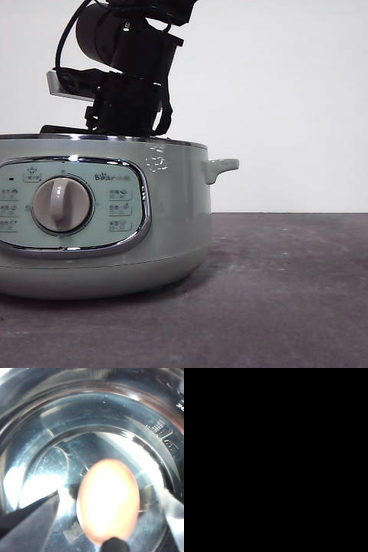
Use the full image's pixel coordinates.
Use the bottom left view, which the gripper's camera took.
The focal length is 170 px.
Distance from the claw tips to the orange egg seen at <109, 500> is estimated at 2.9 cm.
